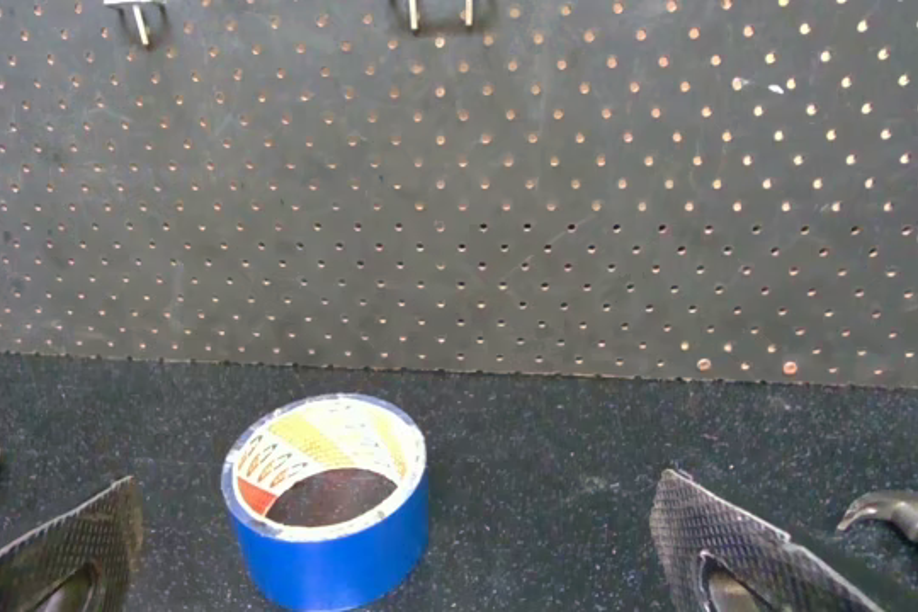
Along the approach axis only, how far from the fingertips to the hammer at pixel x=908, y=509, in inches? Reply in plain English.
Only counting the approach direction, the hammer at pixel x=908, y=509 is forward of the fingertip plane by 4.3in.
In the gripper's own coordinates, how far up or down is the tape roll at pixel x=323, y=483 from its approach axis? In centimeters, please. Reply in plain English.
The gripper's vertical error to the tape roll at pixel x=323, y=483, expressed in its own frame, is 15.1cm down.
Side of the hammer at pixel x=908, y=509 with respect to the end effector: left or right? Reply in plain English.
To center on the hammer at pixel x=908, y=509, the arm must translate right.
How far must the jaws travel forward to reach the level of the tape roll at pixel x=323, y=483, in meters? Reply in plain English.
Along the tool axis, the tape roll at pixel x=323, y=483 sits beyond the tool tip by 0.147m.
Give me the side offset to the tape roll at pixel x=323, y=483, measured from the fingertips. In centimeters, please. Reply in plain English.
The side-to-side move that centers the gripper on the tape roll at pixel x=323, y=483 is 4.3cm left.
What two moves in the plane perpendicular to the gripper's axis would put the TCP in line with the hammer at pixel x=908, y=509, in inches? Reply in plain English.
In the tool frame, pointing the fingers straight at the hammer at pixel x=908, y=509 calls for a shift of 9.0in right and 4.8in down.
